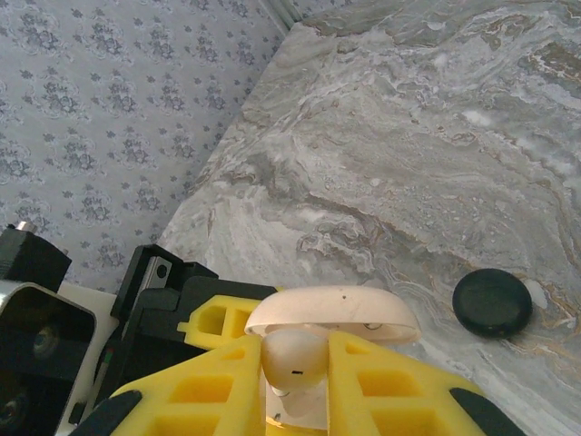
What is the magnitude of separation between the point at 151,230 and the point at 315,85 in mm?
380

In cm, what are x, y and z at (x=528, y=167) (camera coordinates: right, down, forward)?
(19.5, -4.1, 29.0)

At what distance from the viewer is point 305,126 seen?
508 millimetres

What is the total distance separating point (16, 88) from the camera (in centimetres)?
48.1

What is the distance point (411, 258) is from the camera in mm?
312

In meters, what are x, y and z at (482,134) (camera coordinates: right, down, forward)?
(0.179, -0.078, 0.331)

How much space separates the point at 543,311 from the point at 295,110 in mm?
418

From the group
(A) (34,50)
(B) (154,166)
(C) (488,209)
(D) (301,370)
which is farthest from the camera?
(B) (154,166)

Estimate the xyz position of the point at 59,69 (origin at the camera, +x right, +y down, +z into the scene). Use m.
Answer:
(-0.338, -0.215, 0.509)

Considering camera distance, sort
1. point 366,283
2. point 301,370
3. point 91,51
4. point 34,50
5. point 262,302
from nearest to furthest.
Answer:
point 301,370 → point 262,302 → point 366,283 → point 34,50 → point 91,51

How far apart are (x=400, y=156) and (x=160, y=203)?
44.6 centimetres

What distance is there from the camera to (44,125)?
1.671 feet

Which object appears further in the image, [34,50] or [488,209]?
[34,50]

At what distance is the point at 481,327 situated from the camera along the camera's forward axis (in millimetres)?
237

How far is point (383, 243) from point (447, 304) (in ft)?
0.27

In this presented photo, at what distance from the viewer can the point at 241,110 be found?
2.152 ft

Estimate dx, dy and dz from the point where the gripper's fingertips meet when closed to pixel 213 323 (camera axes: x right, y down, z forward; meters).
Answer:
(-0.031, 0.005, 0.042)

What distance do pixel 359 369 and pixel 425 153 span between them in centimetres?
32.7

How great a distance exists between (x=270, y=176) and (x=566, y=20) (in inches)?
14.11

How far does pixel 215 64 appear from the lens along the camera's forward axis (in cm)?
66.8

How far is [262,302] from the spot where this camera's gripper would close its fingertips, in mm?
20

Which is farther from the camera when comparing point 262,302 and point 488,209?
point 488,209

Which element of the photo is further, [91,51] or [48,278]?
[91,51]

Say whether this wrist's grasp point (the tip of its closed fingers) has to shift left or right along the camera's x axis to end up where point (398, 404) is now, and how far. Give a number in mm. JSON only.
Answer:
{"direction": "right", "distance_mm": 17}

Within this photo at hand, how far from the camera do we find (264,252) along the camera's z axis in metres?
0.43

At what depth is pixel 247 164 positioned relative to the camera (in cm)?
54.8

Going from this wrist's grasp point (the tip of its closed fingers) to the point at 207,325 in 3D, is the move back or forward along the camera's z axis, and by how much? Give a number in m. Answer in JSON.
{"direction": "forward", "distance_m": 0.040}
